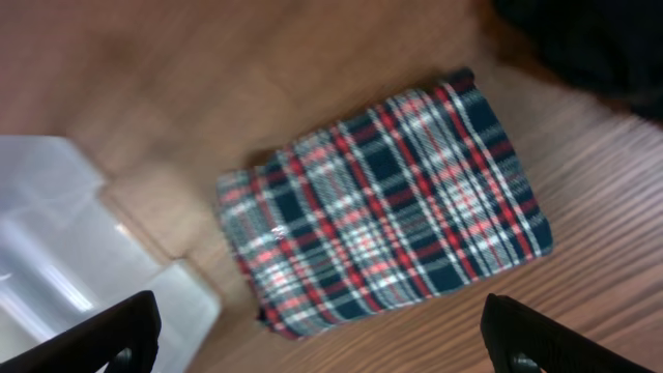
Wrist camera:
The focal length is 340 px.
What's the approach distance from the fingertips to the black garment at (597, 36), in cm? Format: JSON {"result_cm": 15.7}
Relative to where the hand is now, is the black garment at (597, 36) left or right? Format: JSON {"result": "right"}
